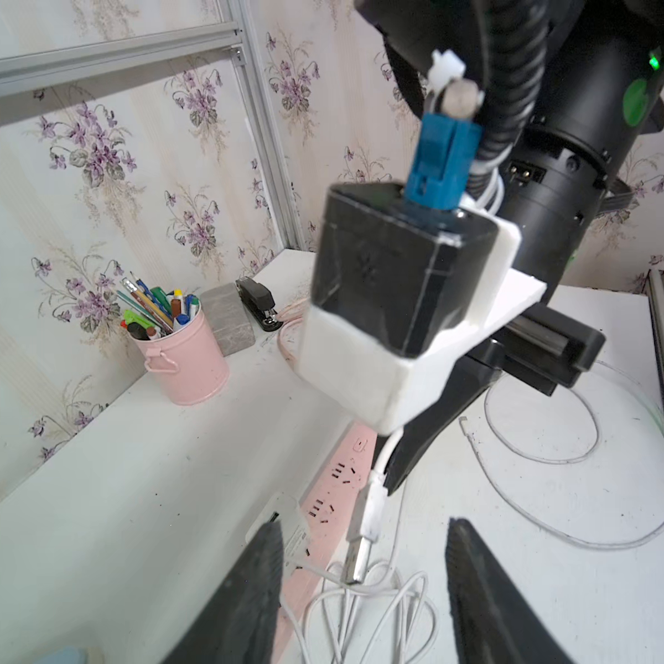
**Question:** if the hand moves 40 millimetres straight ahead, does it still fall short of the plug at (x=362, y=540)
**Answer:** Nope

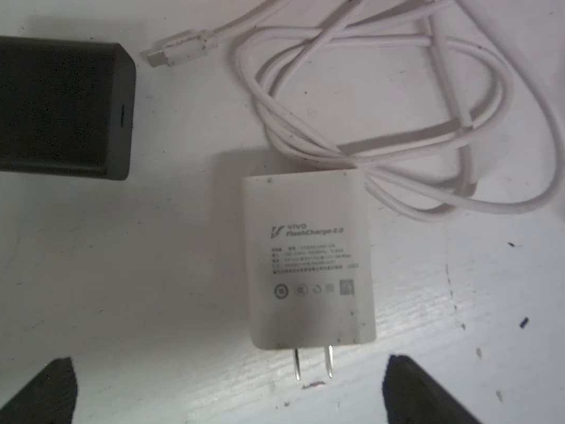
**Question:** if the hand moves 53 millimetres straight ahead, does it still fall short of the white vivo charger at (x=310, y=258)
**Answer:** Nope

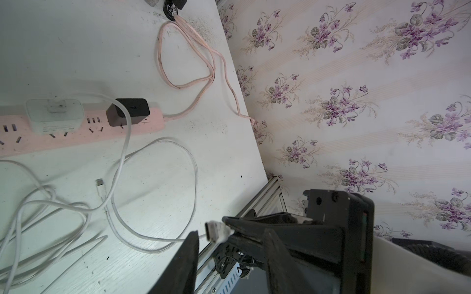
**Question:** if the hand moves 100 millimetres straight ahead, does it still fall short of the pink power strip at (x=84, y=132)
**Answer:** Yep

